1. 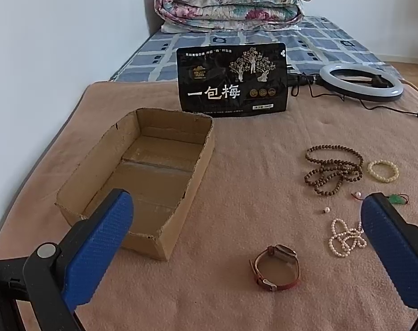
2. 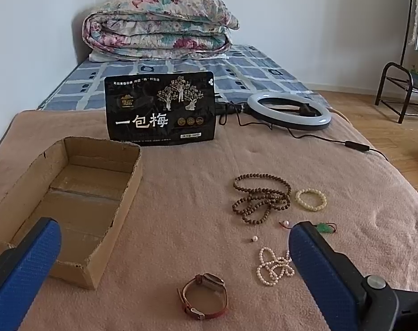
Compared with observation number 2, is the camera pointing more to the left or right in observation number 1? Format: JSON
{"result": "left"}

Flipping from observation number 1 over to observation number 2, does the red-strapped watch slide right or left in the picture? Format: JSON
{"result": "left"}

